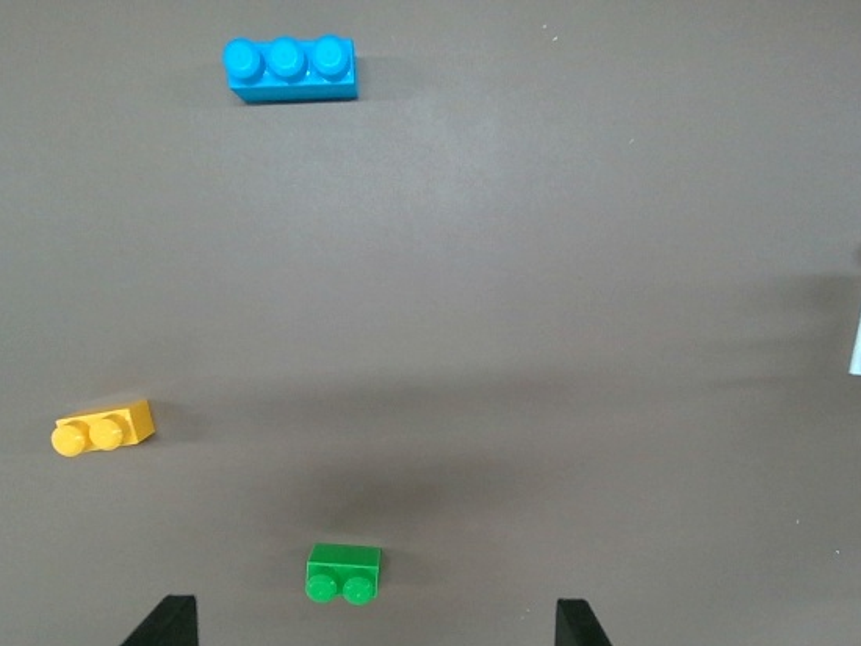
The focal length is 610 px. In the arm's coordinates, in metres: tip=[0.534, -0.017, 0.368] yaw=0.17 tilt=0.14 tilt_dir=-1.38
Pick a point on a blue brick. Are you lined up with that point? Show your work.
Blue brick: pixel (288, 68)
Where the gripper would land: (404, 356)
Offset right in the image ≈ -0.077 m
Offset up in the image ≈ 0.223 m
Image right, in the arm's axes = (cos(yaw), sin(yaw)) = (cos(0.17), sin(0.17)) = (0.986, 0.169)
Image up, in the arm's axes = (-sin(yaw), cos(yaw)) = (-0.169, 0.986)
Move = offset right × image right + offset up × image up = -0.077 × (0.986, 0.169) + 0.223 × (-0.169, 0.986) = (-0.114, 0.207) m
New position = tip + move = (0.534, -0.017) + (-0.114, 0.207) = (0.420, 0.190) m
Distance to move = √((-0.114)² + 0.207²) = 0.236 m
Lined up (within 0.02 m)? 0.236 ≥ 0.02, so no
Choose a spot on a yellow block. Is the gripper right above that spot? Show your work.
Yellow block: pixel (105, 430)
Where the gripper would land: (404, 356)
Offset right in the image ≈ -0.241 m
Offset up in the image ≈ -0.045 m
Image right, in the arm's axes = (cos(yaw), sin(yaw)) = (cos(0.17), sin(0.17)) = (0.986, 0.169)
Image up, in the arm's axes = (-sin(yaw), cos(yaw)) = (-0.169, 0.986)
Move = offset right × image right + offset up × image up = -0.241 × (0.986, 0.169) + (-0.045) × (-0.169, 0.986) = (-0.230, -0.085) m
New position = tip + move = (0.534, -0.017) + (-0.230, -0.085) = (0.304, -0.102) m
Distance to move = √((-0.230)² + (-0.085)²) = 0.245 m
Lined up (within 0.02 m)? 0.245 ≥ 0.02, so no
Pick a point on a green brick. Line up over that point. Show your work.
Green brick: pixel (343, 574)
Where the gripper would land: (404, 356)
Offset right in the image ≈ -0.057 m
Offset up in the image ≈ -0.184 m
Image right, in the arm's axes = (cos(yaw), sin(yaw)) = (cos(0.17), sin(0.17)) = (0.986, 0.169)
Image up, in the arm's axes = (-sin(yaw), cos(yaw)) = (-0.169, 0.986)
Move = offset right × image right + offset up × image up = -0.057 × (0.986, 0.169) + (-0.184) × (-0.169, 0.986) = (-0.025, -0.191) m
New position = tip + move = (0.534, -0.017) + (-0.025, -0.191) = (0.509, -0.208) m
Distance to move = √((-0.025)² + (-0.191)²) = 0.193 m
Lined up to begin with (within 0.02 m)? 0.193 ≥ 0.02, so no
